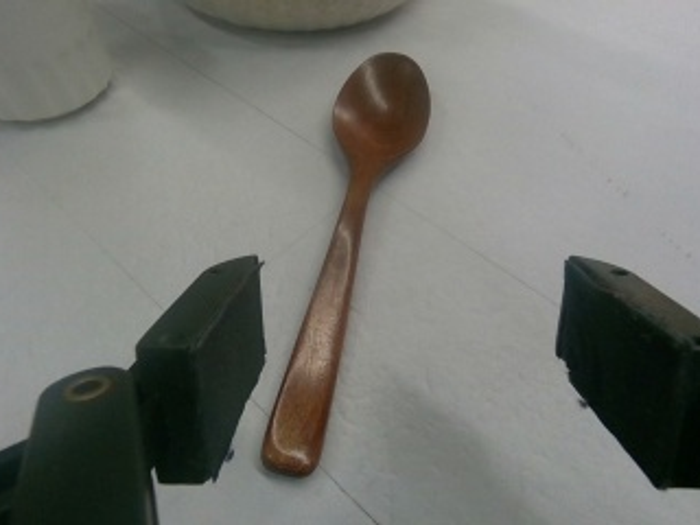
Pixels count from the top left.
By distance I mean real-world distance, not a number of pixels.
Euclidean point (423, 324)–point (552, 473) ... 6 cm
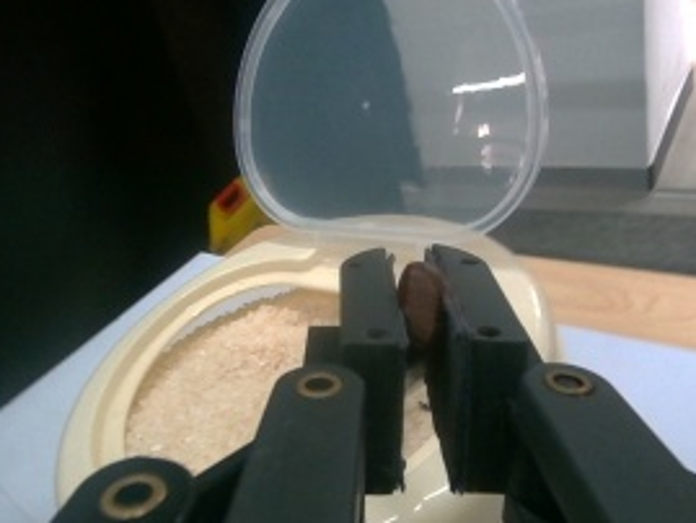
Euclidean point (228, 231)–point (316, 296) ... 126 cm
